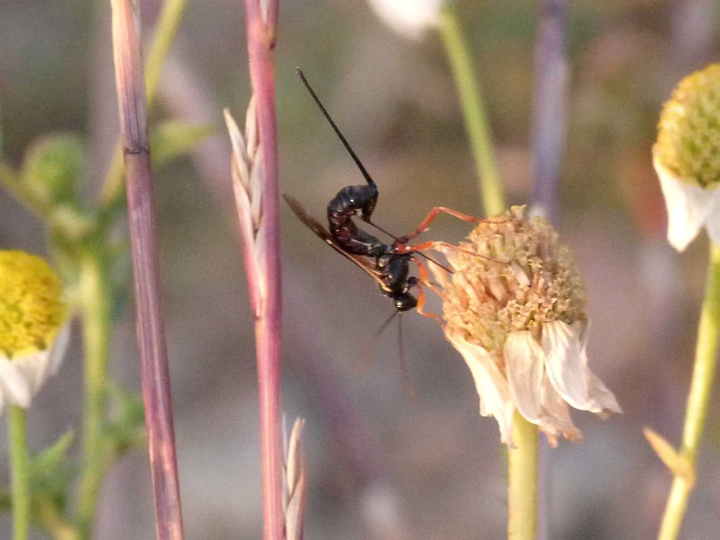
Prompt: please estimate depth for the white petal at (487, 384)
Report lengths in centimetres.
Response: Roughly 7.8 centimetres

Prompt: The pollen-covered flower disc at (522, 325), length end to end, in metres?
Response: Roughly 0.015 metres

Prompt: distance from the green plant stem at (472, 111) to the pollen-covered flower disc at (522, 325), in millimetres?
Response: Roughly 31 millimetres

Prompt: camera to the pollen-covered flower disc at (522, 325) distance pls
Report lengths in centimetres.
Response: Roughly 7.8 centimetres

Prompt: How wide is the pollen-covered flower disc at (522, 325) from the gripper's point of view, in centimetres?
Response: Roughly 0.9 centimetres

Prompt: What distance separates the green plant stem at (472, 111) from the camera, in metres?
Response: Roughly 0.104 metres

